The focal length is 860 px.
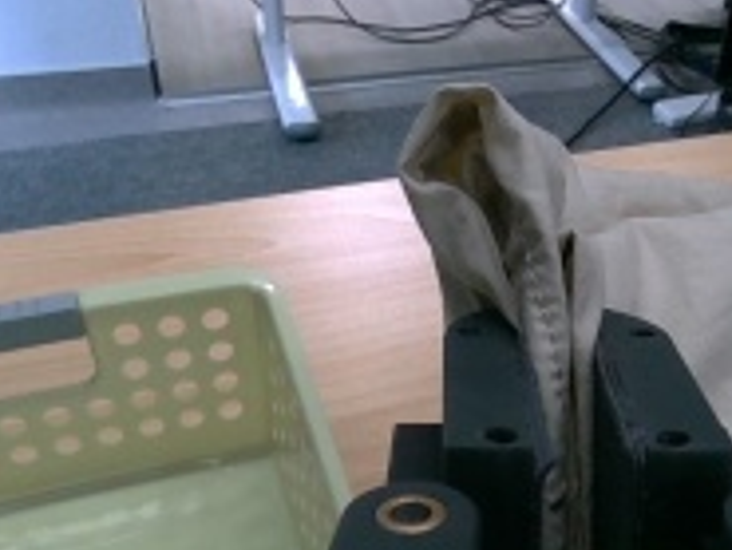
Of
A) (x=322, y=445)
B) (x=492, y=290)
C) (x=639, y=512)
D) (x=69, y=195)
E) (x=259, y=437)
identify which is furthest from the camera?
(x=69, y=195)

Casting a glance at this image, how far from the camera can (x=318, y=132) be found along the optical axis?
173.3 cm

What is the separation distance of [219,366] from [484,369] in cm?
24.6

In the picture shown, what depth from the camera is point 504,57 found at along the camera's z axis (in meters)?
2.018

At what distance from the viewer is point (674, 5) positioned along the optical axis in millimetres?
2242

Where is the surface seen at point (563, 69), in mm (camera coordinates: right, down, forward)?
(461, -475, 1977)

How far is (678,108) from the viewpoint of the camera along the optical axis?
5.815 feet

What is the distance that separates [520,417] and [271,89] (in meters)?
1.821

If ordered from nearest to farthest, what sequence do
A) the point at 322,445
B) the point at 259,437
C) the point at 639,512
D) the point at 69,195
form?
the point at 639,512 → the point at 322,445 → the point at 259,437 → the point at 69,195

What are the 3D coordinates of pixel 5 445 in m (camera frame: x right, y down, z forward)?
(-0.127, 0.061, 0.320)

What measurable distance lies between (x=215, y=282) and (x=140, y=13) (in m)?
1.587

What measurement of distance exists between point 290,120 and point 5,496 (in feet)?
4.702

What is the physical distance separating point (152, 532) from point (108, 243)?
0.183 meters

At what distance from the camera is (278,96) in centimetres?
179.6

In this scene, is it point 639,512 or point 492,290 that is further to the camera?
point 492,290

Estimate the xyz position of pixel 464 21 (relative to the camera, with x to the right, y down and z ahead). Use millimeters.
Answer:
(251, -626, 2155)

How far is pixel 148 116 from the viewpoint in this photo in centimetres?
179.5

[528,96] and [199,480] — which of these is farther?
[528,96]

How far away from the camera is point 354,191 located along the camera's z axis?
19.47 inches

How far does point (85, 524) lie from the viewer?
1.076 ft

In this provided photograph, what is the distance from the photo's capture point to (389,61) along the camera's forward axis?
6.534ft

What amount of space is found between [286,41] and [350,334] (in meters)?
1.650

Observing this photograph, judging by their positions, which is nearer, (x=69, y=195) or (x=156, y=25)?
(x=69, y=195)
